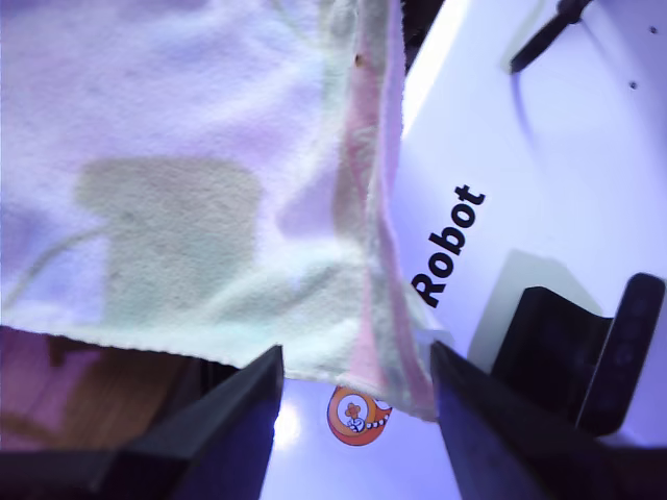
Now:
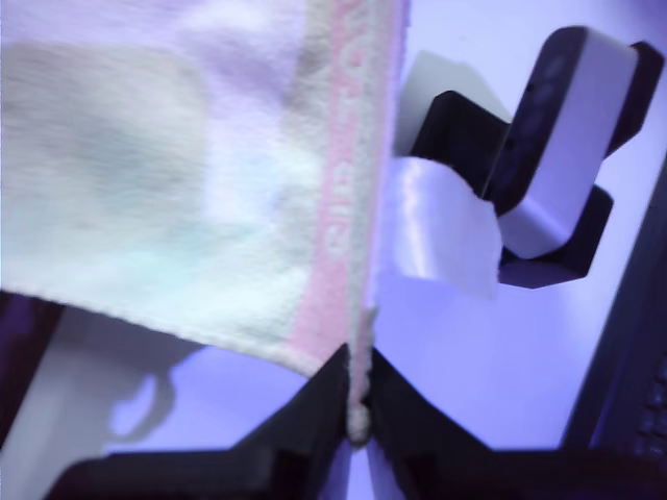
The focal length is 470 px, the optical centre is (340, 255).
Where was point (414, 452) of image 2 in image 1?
on the gripper
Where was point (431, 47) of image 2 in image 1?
[524, 246]
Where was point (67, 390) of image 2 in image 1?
out of view
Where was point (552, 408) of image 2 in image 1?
out of view
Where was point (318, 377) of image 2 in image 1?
on the gripper
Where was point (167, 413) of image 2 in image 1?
out of view
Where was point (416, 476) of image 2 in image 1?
on the gripper
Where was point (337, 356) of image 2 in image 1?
on the gripper
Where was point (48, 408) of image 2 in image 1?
out of view
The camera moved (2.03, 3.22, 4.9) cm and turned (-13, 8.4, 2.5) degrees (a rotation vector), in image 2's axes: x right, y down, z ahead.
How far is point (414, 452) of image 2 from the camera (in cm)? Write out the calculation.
Match in image 1: it moves with the camera, so can't triangulate
Estimated depth ≈ 7.8 cm
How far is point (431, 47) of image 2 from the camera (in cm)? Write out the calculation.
Match in image 1: (524, 246)
Lens distortion: small
With the camera's turn undone = (524, 246) rotated by (13, -8.4, -2.5) degrees = (450, 133)
Shift in y = 133 - 47 = 86 px
Pixels from centre = 133 - 255 = -122 px
Depth = (focal length × move down - pixels from centre × move ahead) / shift = (470 × 3.22 - (-122) × 4.9) / 86 = (1513.4 - (-597.8)) / 86 = 2111.2 / 86 = 24.5 cm
